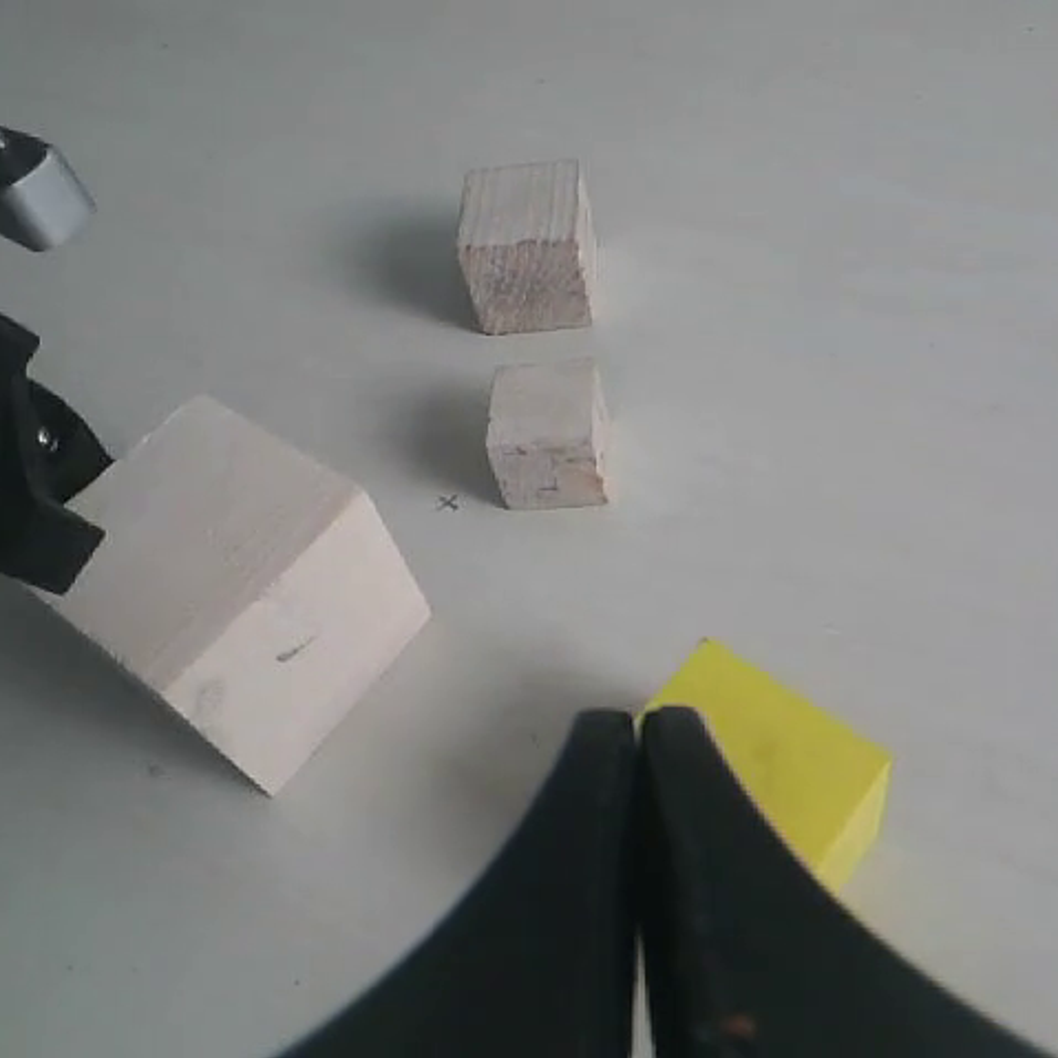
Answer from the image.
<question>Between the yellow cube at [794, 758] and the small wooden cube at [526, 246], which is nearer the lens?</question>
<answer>the yellow cube</answer>
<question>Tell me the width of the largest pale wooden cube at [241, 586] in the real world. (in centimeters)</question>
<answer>about 10.9cm</answer>
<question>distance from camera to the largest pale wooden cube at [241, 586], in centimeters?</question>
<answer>about 31.3cm</answer>
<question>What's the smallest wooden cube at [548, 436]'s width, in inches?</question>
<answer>about 1.7in</answer>
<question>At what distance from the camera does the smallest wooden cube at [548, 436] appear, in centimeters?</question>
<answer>about 38.6cm</answer>
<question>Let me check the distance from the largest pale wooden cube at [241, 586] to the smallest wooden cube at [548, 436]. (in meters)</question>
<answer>about 0.120m</answer>
